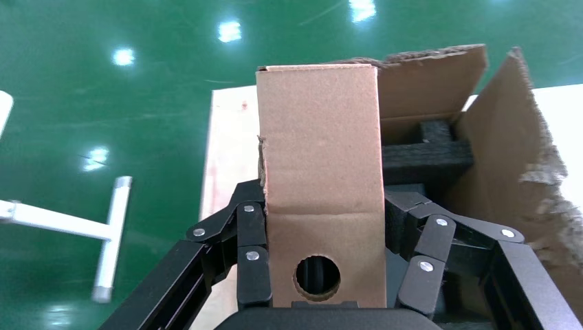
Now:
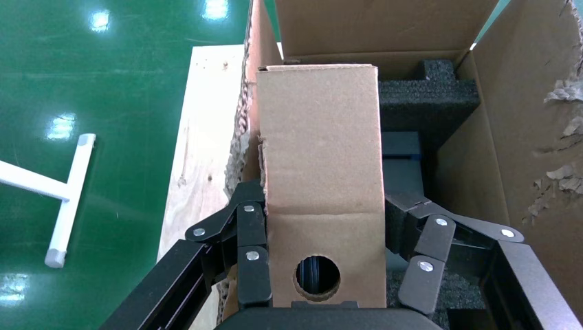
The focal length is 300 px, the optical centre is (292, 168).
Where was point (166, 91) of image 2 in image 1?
[191, 132]
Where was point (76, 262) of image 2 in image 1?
[121, 297]
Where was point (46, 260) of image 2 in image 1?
[93, 297]
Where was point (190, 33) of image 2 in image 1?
[210, 75]
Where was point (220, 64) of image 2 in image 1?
[239, 105]
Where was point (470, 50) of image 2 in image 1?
[463, 112]
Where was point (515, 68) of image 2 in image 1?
[499, 140]
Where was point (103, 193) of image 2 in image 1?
[141, 232]
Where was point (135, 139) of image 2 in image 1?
[166, 179]
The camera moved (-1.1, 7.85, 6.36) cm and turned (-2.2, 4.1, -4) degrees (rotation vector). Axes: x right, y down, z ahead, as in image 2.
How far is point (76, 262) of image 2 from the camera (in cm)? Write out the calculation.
Same point in image 1: (121, 297)
Lens distortion: small
With the camera's turn undone = (121, 297) rotated by (2.2, -4.1, 4) degrees = (86, 276)
Shift in y = 276 − 262 = 14 px
Pixels from centre = 276 − 168 = 108 px
Depth = (focal length × move down − pixels from centre × move ahead) / shift = (300 × 7.85 − 108 × 6.36) / 14 = (2355 − 686.88) / 14 = 1668.12 / 14 = 119.2 cm
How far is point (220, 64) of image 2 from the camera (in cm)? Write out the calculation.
Same point in image 1: (239, 105)
Lens distortion: small
With the camera's turn undone = (239, 105) rotated by (2.2, -4.1, 4) degrees = (221, 87)
Shift in y = 87 − 64 = 23 px
Pixels from centre = 87 − 168 = -81 px
Depth = (focal length × move down − pixels from centre × move ahead) / shift = (300 × 7.85 − (-81) × 6.36) / 23 = (2355 − (-515.16)) / 23 = 2870.16 / 23 = 124.8 cm
